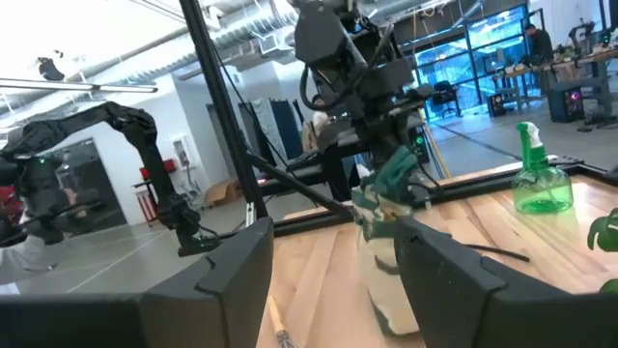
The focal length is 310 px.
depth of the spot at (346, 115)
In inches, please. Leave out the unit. 15.6
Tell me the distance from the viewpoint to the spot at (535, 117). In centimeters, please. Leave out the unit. 499.0
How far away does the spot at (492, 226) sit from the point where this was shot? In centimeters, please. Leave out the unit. 54.5
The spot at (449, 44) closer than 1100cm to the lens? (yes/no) Yes
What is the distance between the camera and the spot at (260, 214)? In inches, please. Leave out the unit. 32.3
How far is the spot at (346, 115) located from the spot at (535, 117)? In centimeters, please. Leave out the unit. 591.6
